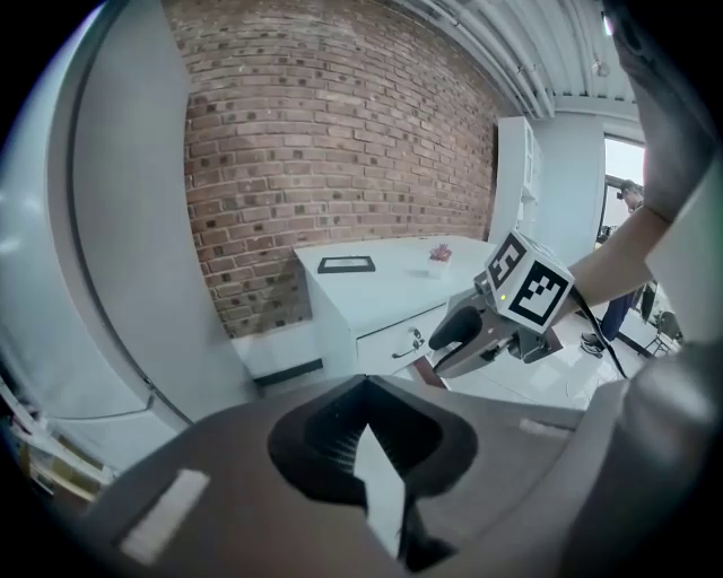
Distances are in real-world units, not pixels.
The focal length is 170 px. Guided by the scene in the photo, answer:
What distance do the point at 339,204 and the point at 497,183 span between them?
1.496 meters

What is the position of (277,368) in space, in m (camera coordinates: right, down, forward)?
(-0.480, 0.454, 0.872)

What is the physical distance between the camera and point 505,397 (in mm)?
693

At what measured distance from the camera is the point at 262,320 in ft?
2.507

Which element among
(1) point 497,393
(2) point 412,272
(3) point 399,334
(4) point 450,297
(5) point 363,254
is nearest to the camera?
(4) point 450,297

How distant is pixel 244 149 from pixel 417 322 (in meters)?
0.840

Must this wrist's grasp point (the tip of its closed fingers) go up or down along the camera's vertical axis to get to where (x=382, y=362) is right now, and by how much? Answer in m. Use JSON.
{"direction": "down", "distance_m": 0.133}

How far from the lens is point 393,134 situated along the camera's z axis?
0.680 m

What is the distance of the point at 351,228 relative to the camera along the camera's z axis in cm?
80.4

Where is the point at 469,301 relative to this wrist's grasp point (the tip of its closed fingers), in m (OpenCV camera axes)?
(0.152, -0.036, 0.116)

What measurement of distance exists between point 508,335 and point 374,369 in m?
0.326

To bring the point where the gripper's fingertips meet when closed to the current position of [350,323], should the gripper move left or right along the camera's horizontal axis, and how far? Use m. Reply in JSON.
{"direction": "left", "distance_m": 0.024}

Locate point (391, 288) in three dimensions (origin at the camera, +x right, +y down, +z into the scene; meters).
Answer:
(0.066, -0.003, 0.365)

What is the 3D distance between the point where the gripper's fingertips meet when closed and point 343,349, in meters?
0.328

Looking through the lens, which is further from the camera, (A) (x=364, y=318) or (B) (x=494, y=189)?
(B) (x=494, y=189)

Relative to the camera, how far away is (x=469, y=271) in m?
0.479

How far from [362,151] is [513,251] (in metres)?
0.812

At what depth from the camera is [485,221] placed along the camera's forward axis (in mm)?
1357

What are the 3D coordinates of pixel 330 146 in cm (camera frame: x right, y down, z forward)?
(-13.0, -61.5, 59.3)

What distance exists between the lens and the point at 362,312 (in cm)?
29.0

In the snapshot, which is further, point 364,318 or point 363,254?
point 363,254

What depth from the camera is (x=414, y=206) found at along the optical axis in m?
0.917

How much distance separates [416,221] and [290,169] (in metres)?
0.740

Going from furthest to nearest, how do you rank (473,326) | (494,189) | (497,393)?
(494,189)
(497,393)
(473,326)

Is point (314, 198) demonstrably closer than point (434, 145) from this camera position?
Yes

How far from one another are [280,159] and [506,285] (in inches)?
31.14

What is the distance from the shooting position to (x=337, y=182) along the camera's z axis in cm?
67.8
